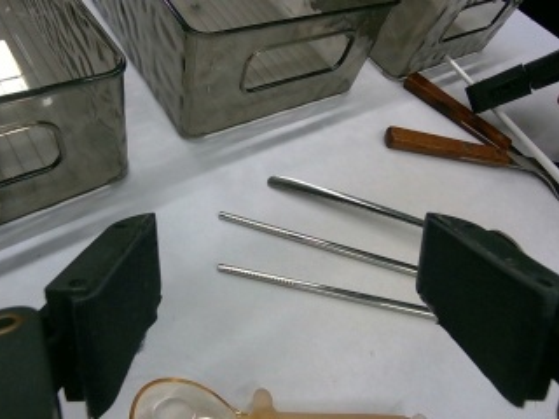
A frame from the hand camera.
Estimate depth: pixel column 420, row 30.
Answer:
29.5 cm.
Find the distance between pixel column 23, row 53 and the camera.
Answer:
23.9 cm.
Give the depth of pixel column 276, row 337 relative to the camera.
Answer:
18.8 cm.
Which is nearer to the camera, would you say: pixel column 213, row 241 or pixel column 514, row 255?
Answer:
Pixel column 514, row 255.
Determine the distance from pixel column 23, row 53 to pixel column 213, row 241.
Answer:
18.2 cm.
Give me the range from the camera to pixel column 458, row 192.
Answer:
27.8 cm.
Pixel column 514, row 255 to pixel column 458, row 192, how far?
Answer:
21.7 cm.
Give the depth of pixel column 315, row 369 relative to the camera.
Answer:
18.5 cm.
